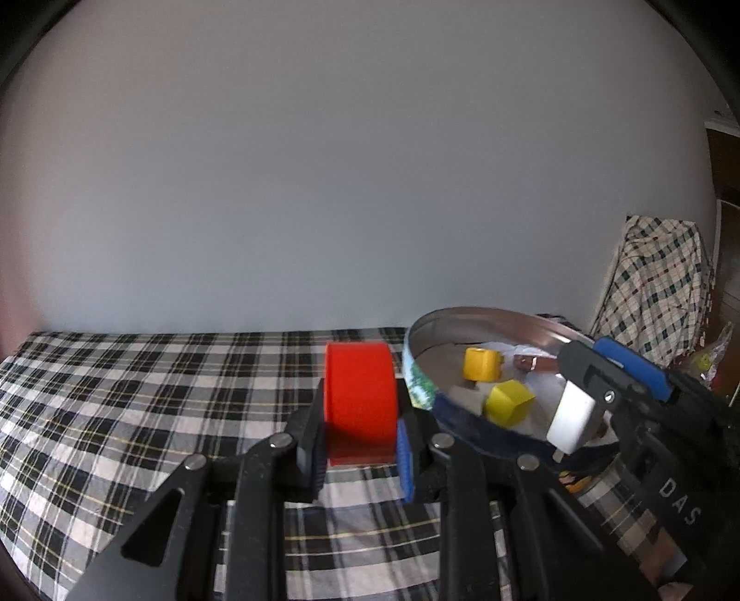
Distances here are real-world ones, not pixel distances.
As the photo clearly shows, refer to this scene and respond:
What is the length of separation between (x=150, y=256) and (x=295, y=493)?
379 mm

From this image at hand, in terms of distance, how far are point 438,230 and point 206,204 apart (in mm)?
315

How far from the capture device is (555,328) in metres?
0.312

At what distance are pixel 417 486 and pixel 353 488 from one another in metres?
0.132

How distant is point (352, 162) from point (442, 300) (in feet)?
0.795

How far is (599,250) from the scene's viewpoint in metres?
0.482

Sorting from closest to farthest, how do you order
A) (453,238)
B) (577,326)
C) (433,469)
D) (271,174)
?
(433,469) < (271,174) < (453,238) < (577,326)

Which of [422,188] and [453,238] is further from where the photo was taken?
[453,238]

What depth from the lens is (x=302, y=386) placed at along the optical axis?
27.6cm

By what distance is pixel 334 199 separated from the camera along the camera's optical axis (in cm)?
33.2

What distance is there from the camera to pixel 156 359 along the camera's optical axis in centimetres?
27.7

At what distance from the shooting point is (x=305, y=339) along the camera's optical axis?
14.50 inches

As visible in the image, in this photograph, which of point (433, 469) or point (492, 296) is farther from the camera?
point (492, 296)

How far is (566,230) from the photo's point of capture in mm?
435

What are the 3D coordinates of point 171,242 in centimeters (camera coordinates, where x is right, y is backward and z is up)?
(-24.7, -30.2, 9.8)

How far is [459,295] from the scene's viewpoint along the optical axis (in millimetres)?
431

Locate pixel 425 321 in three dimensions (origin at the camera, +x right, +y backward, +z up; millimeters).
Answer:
(66, -288, -6)

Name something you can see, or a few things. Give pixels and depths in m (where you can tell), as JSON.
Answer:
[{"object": "round metal biscuit tin", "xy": [419, 370]}, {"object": "checked fabric", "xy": [657, 296]}, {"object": "black-and-white checked cloth", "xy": [139, 393], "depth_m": 0.219}, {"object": "red tape roll", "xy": [361, 398], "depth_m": 0.091}]
